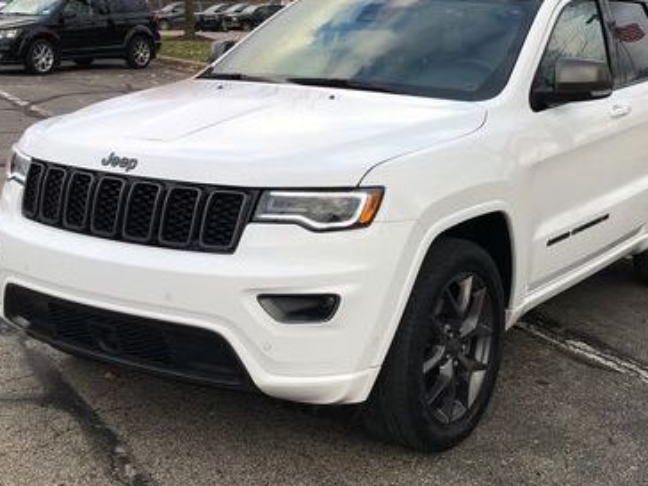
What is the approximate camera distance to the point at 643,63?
220 inches

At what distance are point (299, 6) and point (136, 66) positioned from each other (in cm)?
1653

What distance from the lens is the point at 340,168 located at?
3367 mm

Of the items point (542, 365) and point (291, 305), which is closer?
point (291, 305)

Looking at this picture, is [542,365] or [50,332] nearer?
[50,332]

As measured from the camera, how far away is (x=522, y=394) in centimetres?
443

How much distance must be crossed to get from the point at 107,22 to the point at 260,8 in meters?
32.3

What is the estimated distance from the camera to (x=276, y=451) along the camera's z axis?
3.83 metres

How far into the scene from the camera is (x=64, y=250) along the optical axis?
3.60m

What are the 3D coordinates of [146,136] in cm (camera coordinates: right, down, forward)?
(-65, -39, 371)

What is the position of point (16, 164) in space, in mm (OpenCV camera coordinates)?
(-1247, -320, 4117)

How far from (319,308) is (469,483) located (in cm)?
89

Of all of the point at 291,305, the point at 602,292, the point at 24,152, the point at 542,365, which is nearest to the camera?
the point at 291,305

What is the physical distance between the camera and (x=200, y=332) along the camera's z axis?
335cm

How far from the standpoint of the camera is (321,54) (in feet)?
15.7

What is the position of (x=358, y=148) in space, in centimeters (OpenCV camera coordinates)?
(12, -33, 349)

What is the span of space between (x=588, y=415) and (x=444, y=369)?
2.72ft

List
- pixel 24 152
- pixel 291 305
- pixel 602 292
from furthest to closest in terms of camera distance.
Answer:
pixel 602 292 → pixel 24 152 → pixel 291 305

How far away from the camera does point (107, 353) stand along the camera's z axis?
360cm

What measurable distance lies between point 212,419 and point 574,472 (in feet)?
4.72

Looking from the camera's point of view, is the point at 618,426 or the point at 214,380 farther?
the point at 618,426

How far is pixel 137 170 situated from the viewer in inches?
138

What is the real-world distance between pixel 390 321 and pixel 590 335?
2.14m
